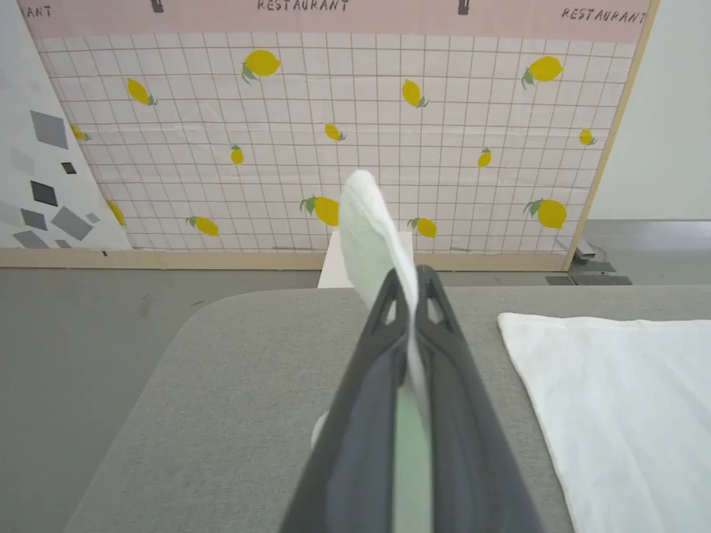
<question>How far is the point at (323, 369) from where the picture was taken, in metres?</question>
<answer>0.402 m</answer>
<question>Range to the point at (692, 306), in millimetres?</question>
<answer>426 mm</answer>
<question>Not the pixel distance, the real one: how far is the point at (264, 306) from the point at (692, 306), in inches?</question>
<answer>22.6 in</answer>
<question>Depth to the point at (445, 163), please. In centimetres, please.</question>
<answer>85.6 cm</answer>
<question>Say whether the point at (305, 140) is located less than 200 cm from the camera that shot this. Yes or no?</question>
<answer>Yes</answer>
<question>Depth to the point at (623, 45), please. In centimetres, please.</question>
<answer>65.5 cm</answer>
